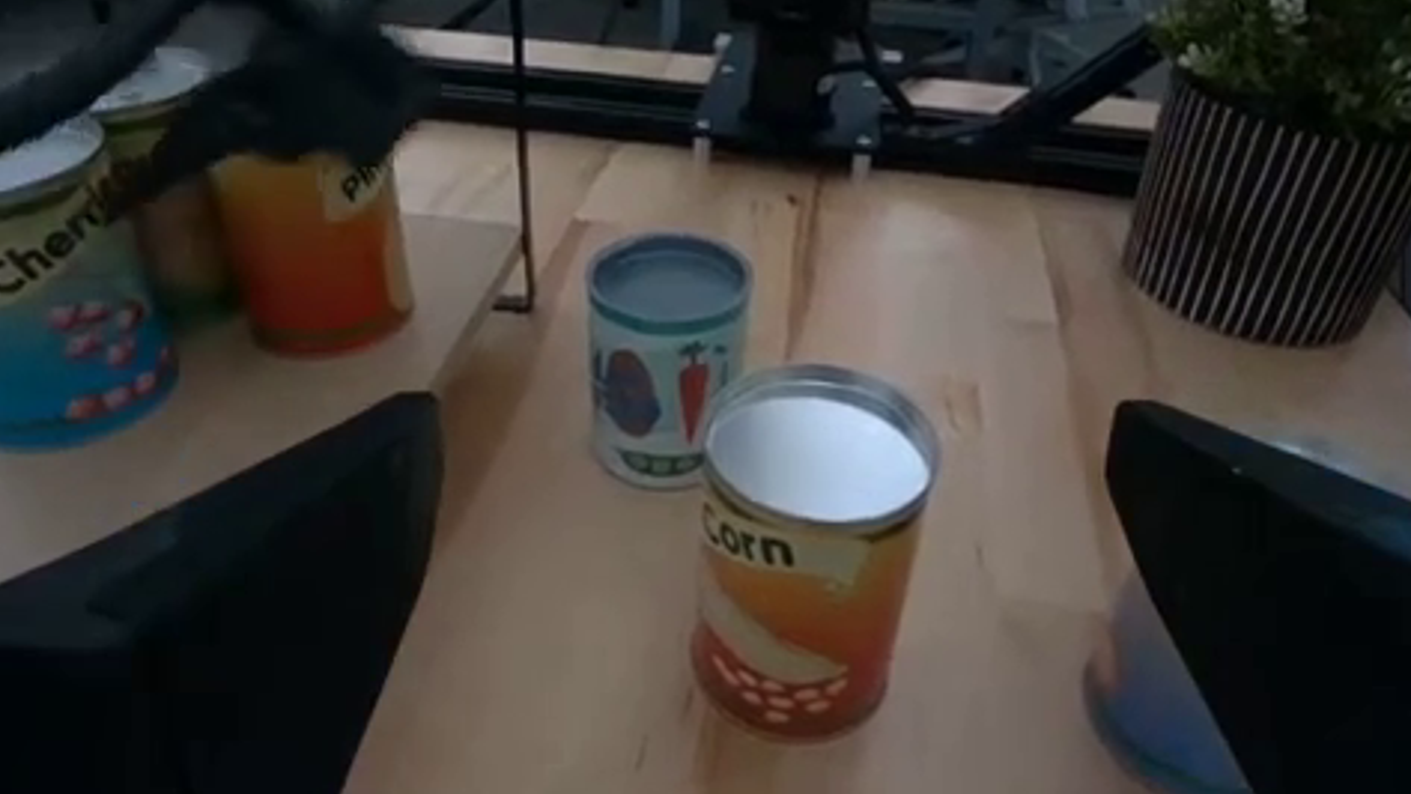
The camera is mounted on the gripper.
<question>With x increasing rightward, is the step dx from the orange can near 311,231 to the image centre positive?</question>
<answer>yes</answer>
<question>Coming at the orange can near 311,231 from the side opposite the corn can near 809,544: is that the right or left in the camera image?</question>
<answer>left</answer>
<question>Treated as a south-up map, would the orange can near 311,231 lie to the north of the corn can near 809,544?</question>
<answer>no</answer>
